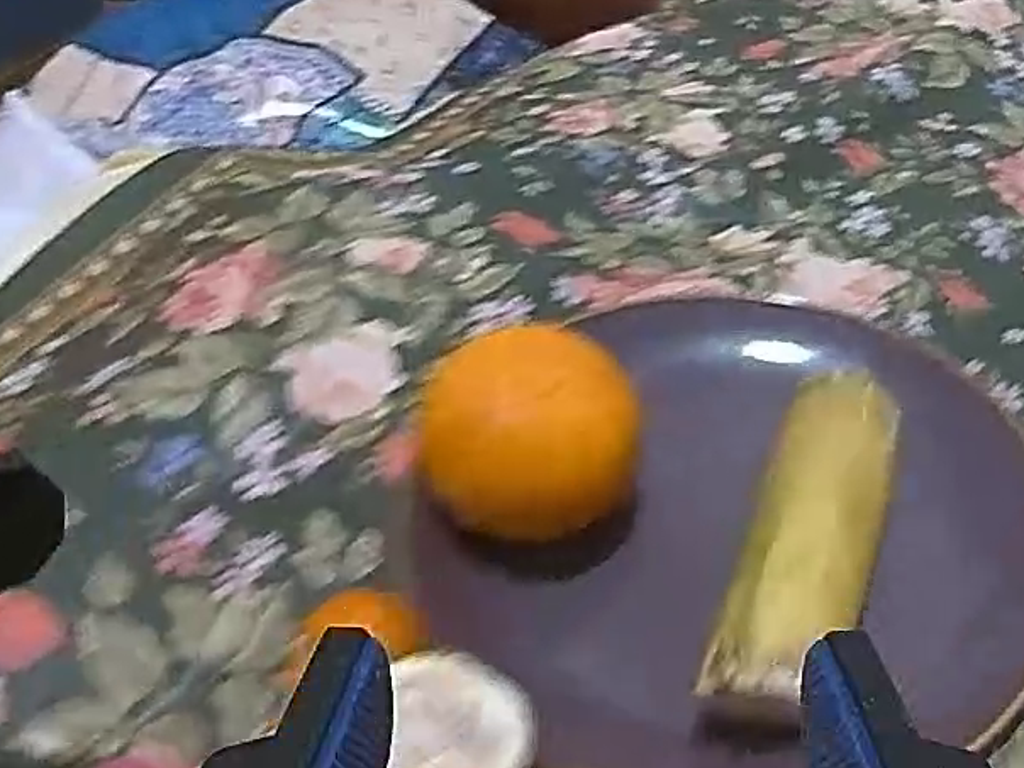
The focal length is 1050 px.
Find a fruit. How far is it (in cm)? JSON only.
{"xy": [529, 417], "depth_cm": 28.4}
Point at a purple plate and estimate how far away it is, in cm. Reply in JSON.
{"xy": [604, 624], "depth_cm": 28.9}
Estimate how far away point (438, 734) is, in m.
0.23
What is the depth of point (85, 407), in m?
0.33
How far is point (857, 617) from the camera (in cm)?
26.3
